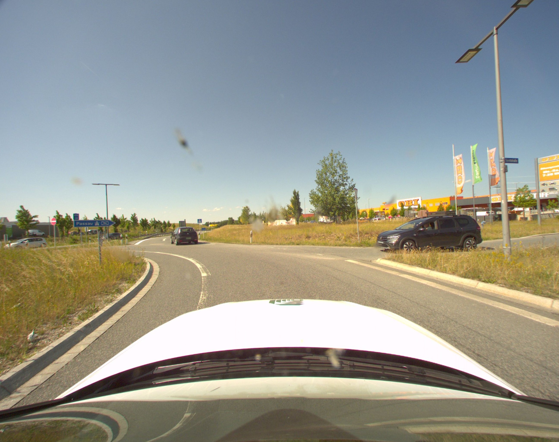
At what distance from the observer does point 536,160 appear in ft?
73.6

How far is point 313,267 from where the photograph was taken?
670cm

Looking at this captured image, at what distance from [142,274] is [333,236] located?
13320 mm

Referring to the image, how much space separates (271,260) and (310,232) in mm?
10251

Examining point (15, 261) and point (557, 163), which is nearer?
point (15, 261)

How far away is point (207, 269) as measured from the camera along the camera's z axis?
6.82 m

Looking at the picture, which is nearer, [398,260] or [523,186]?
[398,260]

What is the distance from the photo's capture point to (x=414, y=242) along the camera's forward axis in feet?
30.4

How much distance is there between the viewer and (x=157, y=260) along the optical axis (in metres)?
9.03

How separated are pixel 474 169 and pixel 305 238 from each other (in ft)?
76.1

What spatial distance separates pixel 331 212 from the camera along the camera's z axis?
28009mm

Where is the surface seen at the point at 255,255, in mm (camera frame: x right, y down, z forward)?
(-1265, 1604, 9498)

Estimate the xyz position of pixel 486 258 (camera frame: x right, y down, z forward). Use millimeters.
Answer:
(6164, 1170, 6346)

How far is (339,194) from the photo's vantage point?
93.5ft

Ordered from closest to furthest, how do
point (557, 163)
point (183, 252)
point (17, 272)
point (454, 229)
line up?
point (17, 272)
point (454, 229)
point (183, 252)
point (557, 163)

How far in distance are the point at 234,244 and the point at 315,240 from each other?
6.25 metres

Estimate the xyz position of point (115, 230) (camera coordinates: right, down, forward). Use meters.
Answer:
(-46.99, 2.94, 58.45)

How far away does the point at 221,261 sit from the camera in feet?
27.1

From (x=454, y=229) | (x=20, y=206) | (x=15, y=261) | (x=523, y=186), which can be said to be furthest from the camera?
(x=20, y=206)

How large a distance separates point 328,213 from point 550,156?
23.5 m

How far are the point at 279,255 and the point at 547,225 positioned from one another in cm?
2741

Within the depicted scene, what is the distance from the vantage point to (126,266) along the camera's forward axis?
6.59m
